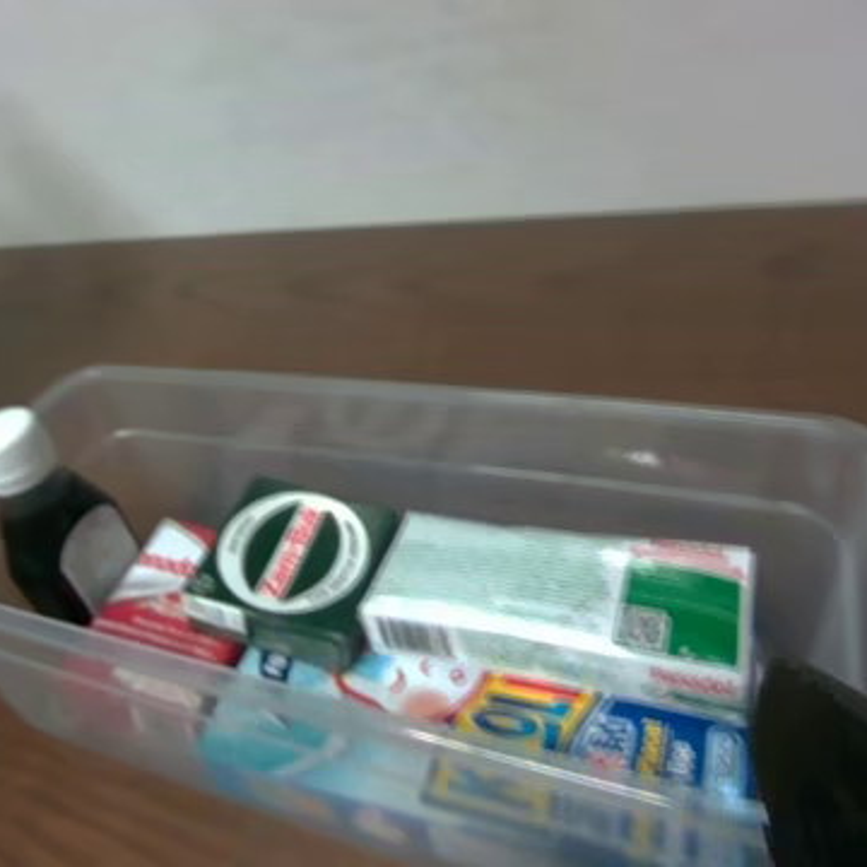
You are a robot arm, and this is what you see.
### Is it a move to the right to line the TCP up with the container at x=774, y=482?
Yep

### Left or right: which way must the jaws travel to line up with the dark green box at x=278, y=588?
Left

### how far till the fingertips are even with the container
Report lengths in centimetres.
14.9 centimetres

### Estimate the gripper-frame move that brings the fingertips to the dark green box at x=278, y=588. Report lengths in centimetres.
Left: 3.2 centimetres, down: 9.6 centimetres and forward: 15.9 centimetres

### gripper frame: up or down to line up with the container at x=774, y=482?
Down

